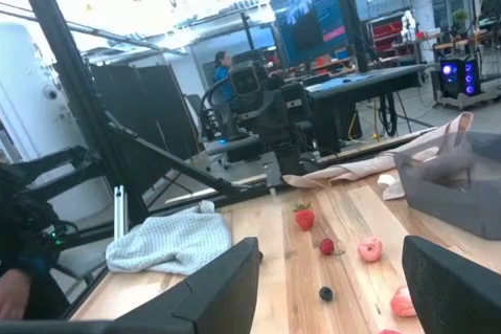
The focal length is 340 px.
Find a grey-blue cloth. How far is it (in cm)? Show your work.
Pixel: (171, 245)
Endpoints: (108, 264), (227, 228)
Apparent size = sqrt((227 - 108)^2 + (264 - 228)^2) = 124 px
True size ≈ 20.5 cm
Distance from the camera = focal length * true size / apparent size = 340 * 20.5 / 124 = 56.2 cm
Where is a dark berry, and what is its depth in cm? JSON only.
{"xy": [324, 292], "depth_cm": 37.6}
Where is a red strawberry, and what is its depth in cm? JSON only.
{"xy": [303, 213], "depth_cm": 55.5}
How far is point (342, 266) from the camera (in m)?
0.43
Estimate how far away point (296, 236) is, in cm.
54.1
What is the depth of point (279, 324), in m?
0.36
